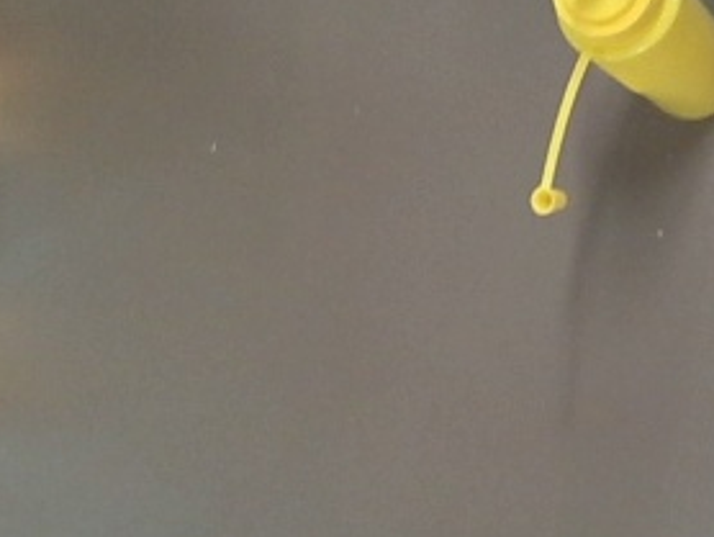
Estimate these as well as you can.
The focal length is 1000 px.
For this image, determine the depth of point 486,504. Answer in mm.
503 millimetres

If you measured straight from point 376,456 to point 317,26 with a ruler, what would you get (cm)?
23.9 centimetres

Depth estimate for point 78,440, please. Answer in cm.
64.2 centimetres

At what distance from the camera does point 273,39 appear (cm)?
57.9 centimetres

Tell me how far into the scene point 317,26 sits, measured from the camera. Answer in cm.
56.5 centimetres

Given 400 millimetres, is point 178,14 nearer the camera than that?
No

